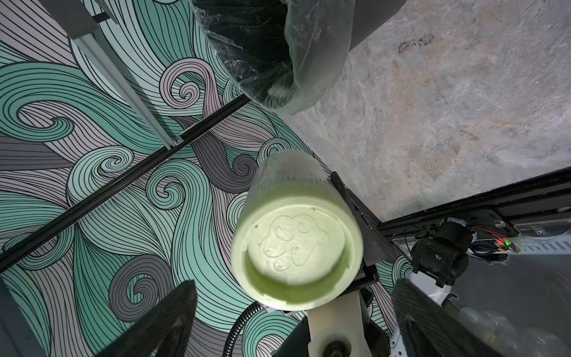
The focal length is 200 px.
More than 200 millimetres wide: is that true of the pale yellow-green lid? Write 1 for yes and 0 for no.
0
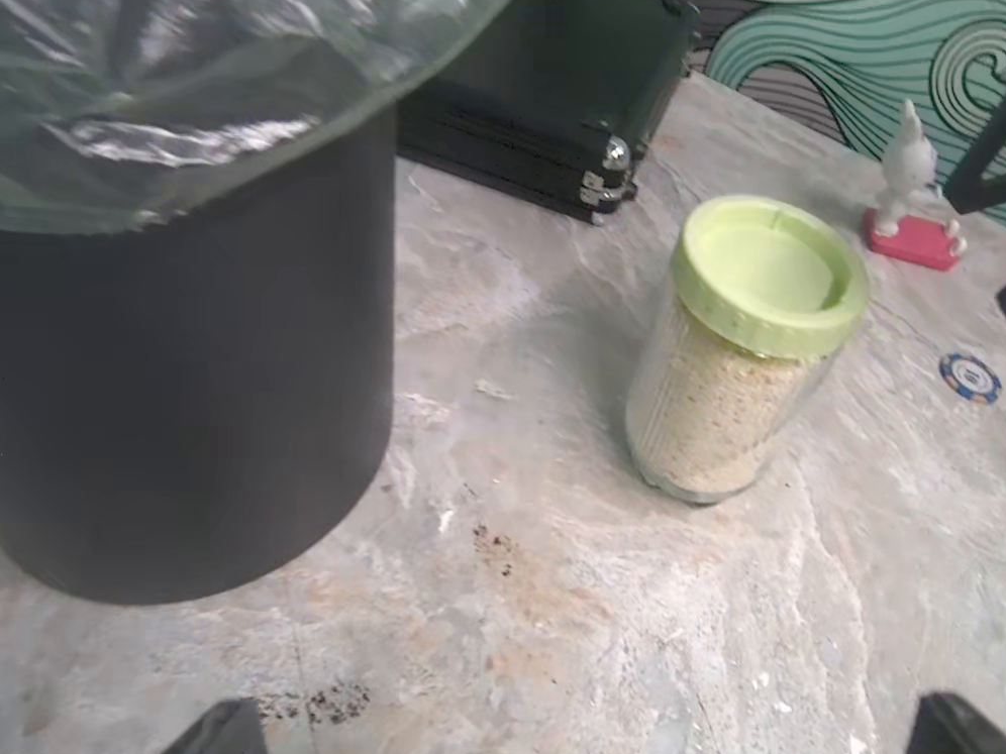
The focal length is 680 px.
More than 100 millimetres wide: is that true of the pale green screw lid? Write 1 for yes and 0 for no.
0
